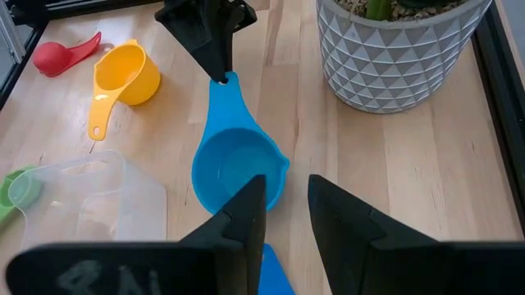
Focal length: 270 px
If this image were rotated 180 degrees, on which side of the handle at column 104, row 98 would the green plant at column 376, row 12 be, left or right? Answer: left
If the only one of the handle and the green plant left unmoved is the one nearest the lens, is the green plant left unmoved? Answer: yes
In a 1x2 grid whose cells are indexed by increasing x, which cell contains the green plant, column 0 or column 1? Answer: column 1
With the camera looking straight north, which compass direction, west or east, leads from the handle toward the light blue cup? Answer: east
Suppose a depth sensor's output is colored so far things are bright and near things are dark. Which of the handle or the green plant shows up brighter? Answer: the handle
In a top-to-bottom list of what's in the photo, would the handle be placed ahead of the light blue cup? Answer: yes
